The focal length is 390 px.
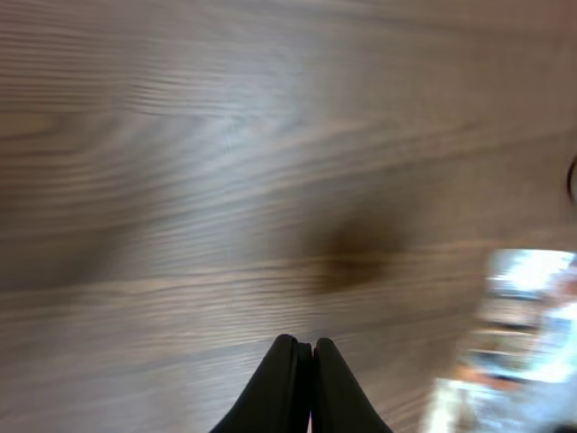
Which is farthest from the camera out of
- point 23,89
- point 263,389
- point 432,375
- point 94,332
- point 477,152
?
point 432,375

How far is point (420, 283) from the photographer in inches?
15.54

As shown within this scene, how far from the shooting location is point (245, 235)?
32.7 cm

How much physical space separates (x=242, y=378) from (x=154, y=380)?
2.92 inches

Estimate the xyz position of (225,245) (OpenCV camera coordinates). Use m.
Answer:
(-0.051, 0.024, 0.323)

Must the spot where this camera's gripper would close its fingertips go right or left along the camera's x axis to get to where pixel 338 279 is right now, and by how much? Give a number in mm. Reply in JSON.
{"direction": "right", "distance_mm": 44}

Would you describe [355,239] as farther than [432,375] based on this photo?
No

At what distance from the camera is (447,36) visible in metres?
0.36

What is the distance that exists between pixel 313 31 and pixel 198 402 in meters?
0.33

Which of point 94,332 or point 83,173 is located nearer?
point 83,173

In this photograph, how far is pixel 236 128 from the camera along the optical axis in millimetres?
310

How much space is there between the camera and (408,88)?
0.35m

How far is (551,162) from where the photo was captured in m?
0.42

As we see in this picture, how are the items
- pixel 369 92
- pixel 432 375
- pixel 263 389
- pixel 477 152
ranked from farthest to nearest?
pixel 432 375 → pixel 477 152 → pixel 369 92 → pixel 263 389

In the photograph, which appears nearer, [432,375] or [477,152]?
[477,152]

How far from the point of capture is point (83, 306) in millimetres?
297

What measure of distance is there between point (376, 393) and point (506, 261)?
205mm

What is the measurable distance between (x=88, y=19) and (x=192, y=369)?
0.906 feet

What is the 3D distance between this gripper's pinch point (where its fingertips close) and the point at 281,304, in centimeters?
25.8

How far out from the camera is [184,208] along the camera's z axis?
0.31 metres

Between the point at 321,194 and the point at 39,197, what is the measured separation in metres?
0.21

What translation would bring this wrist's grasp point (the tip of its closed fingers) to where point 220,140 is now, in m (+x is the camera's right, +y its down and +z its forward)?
(-0.055, -0.094, 0.212)

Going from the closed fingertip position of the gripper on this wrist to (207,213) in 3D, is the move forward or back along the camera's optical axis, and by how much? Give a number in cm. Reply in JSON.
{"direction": "forward", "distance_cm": 21.9}

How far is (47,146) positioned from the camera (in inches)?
10.71

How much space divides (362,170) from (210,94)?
145 millimetres

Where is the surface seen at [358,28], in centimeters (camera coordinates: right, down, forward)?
(6.0, -15.9, 32.7)

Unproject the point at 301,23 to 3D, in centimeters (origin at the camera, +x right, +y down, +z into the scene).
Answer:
(1.0, -15.4, 31.2)
